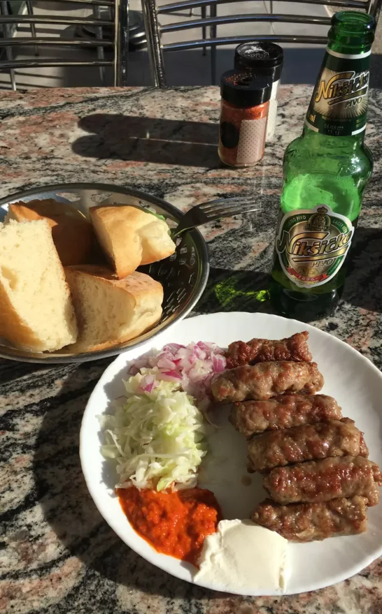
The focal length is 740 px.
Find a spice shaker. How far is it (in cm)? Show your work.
Pixel: (262, 68)
Edge pixels: (255, 41), (272, 137)
Apparent size = sqrt((272 - 255)^2 + (137 - 41)^2) = 97 px
True size ≈ 9.4 cm
Depth = focal length * true size / apparent size = 740 * 9.4 / 97 = 71.7 cm
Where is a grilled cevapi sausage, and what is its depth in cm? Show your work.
Pixel: (306, 444)
Edge pixels: (248, 454), (362, 435)
Apparent size = sqrt((362 - 248)^2 + (454 - 435)^2) = 116 px
True size ≈ 7.4 cm
Depth = focal length * true size / apparent size = 740 * 7.4 / 116 = 47.2 cm
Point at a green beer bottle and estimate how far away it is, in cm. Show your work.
Pixel: (326, 178)
Edge pixels: (299, 318), (355, 14)
Apparent size = sqrt((355 - 299)^2 + (318 - 14)^2) = 309 px
True size ≈ 22.7 cm
Depth = focal length * true size / apparent size = 740 * 22.7 / 309 = 54.4 cm
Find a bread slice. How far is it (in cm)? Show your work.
Pixel: (112, 306)
Edge pixels: (75, 306), (161, 305)
Apparent size = sqrt((161 - 75)^2 + (306 - 305)^2) = 86 px
True size ≈ 6.3 cm
Depth = focal length * true size / apparent size = 740 * 6.3 / 86 = 54.2 cm
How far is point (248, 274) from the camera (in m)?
0.632
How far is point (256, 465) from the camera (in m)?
0.473
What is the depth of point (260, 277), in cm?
62.9
